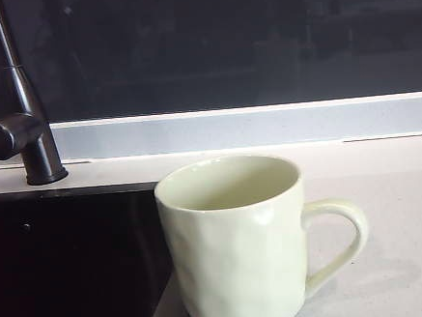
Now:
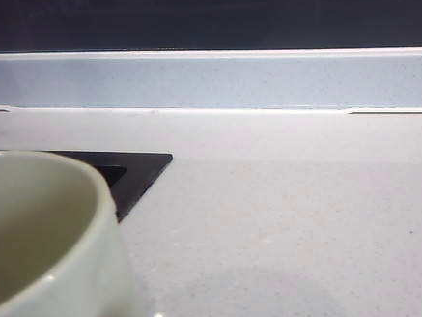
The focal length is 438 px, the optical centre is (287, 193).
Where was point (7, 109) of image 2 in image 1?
[89, 161]
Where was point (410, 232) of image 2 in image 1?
[399, 200]
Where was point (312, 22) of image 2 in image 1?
[311, 84]
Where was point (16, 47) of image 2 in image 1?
[97, 115]
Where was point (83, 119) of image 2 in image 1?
[154, 162]
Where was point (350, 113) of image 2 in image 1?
[342, 142]
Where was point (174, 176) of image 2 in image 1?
hidden
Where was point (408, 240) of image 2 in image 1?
[398, 204]
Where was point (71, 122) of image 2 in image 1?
[147, 164]
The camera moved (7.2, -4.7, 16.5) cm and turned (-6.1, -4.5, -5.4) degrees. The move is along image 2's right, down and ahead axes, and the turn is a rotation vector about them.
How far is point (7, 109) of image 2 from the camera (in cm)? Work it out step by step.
Match in image 1: (89, 161)
Lens distortion: small
With the camera's turn undone = (89, 161) rotated by (6.1, 4.5, 5.4) degrees = (132, 99)
Shift in x = 132 - 7 = 125 px
Pixels from centre = 132 - 287 = -155 px
Depth = (focal length * move right - pixels from centre * move ahead) / shift = (438 * 7.2 - (-155) * 16.5) / 125 = (3153.6 - (-2557.5)) / 125 = 5711.1 / 125 = 45.7 cm
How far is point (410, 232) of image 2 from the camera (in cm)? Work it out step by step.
Match in image 1: (399, 200)
Lens distortion: small
With the camera's turn undone = (399, 200) rotated by (6.1, 4.5, 5.4) degrees = (438, 165)
Shift in y = 165 - 232 = -67 px
Pixels from centre = 165 - 193 = -28 px
Depth = (focal length * move down - pixels from centre * move ahead) / shift = (438 * (-4.7) - (-28) * 16.5) / (-67) = (-2058.6 - (-462)) / (-67) = -1596.6 / (-67) = 23.8 cm
